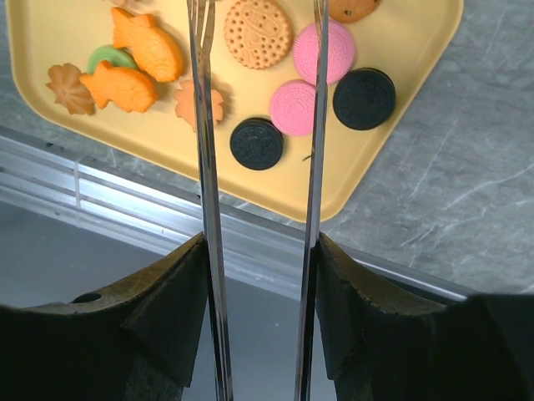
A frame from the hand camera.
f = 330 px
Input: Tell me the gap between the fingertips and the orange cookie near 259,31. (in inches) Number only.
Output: 6.3
